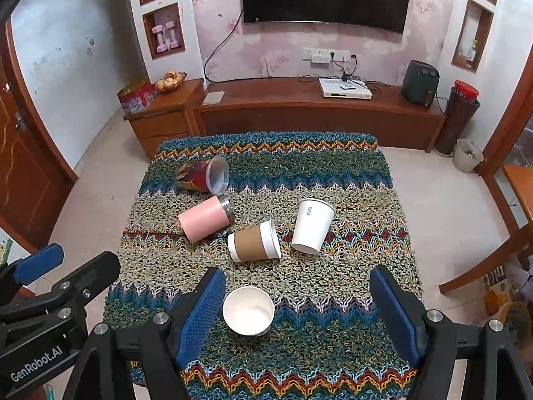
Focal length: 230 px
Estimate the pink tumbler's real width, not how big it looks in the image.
I'd put it at 6.1 centimeters.
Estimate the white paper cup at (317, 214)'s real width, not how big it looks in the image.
I'd put it at 5.8 centimeters.
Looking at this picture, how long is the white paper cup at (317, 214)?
9.5 centimeters or so.
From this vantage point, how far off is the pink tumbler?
Its depth is about 41.4 centimeters.
